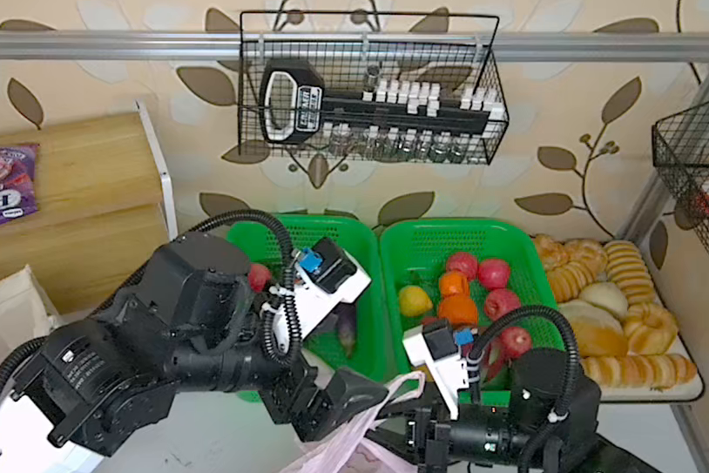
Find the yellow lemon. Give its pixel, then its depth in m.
(414, 301), 1.090 m
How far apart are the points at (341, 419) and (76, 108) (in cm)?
74.6
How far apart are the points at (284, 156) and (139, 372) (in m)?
0.770
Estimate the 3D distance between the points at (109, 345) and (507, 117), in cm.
64.8
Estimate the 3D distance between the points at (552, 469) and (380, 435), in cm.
16.7
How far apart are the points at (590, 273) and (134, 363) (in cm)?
95.8
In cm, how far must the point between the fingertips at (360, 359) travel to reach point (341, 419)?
7.4
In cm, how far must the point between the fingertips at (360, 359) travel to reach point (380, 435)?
11.2
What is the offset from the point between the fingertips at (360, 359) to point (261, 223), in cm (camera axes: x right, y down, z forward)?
-8.9, -11.4, -7.6
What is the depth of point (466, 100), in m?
0.835
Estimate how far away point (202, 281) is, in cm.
43.2
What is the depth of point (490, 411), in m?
0.627
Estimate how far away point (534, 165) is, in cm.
110.7
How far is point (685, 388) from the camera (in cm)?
101.9
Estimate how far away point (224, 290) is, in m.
0.439
